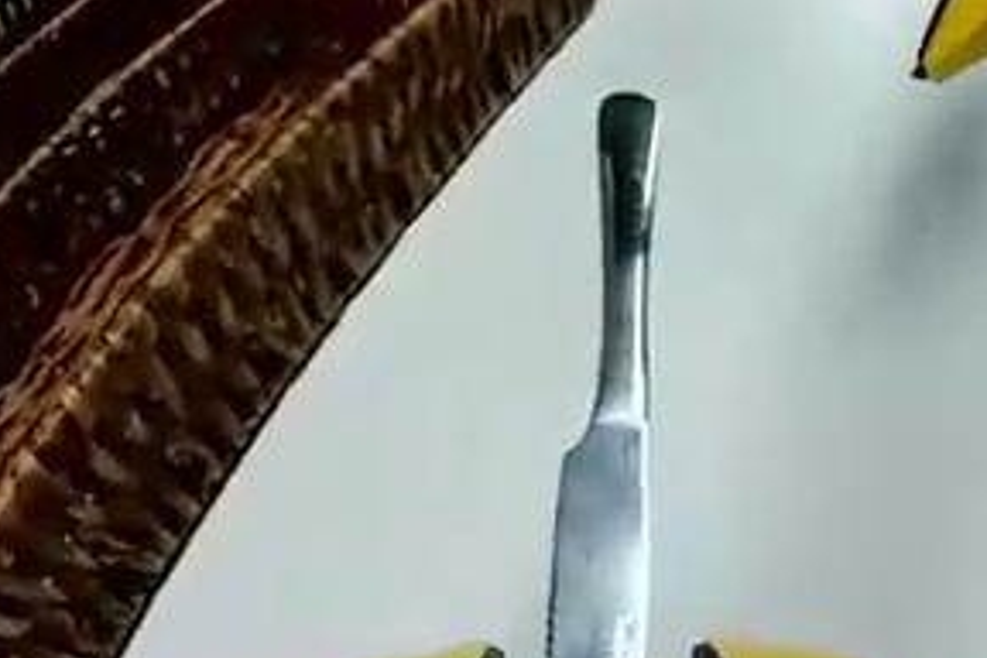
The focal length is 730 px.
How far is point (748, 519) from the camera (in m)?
0.149
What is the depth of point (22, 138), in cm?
21.2
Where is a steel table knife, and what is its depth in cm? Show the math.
Location: (598, 577)
Edges: (555, 525), (648, 529)
Apparent size = sqrt((648 - 555)**2 + (529 - 525)**2) = 93 px
Actual size ~ 1.9 cm
Depth = focal length * actual size / apparent size = 730 * 1.9 / 93 = 14.9 cm
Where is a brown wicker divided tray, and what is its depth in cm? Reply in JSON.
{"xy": [11, 337], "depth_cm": 16.2}
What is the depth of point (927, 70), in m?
0.132
